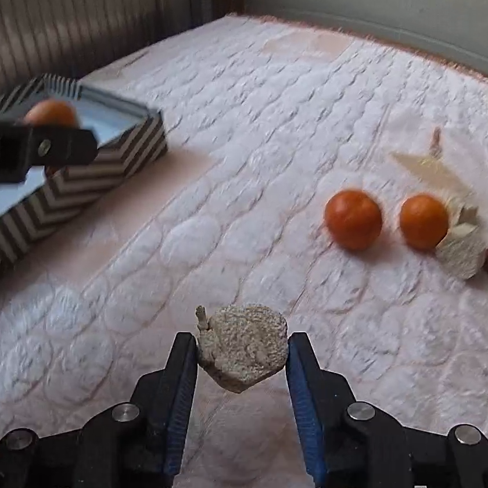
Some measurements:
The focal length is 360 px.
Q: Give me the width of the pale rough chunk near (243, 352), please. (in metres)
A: Looks like 0.029 m.
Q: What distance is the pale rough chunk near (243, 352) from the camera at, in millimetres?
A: Depth: 112 mm.
